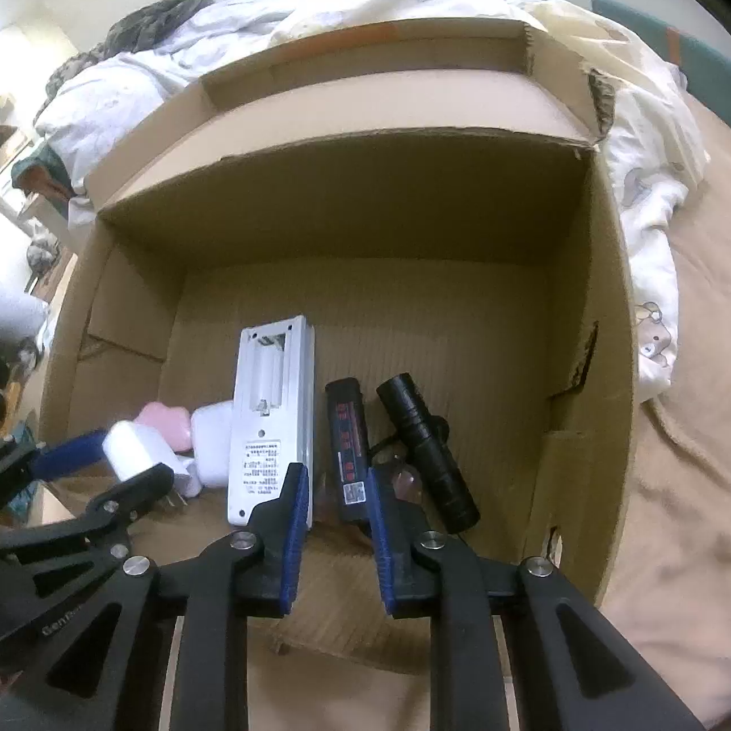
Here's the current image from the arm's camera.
Input: Compared to the white charger, is the open cardboard box at <343, 209> more to the left or to the right in this photo?
A) left
B) right
Output: B
Input: Would a person carrying the white charger over to the black battery have to move it toward the right or the left side of the photo?
A) right
B) left
Output: A
Input: The white remote is where the white charger has to end up. Which way does it move, left or right?
A) left
B) right
Output: B
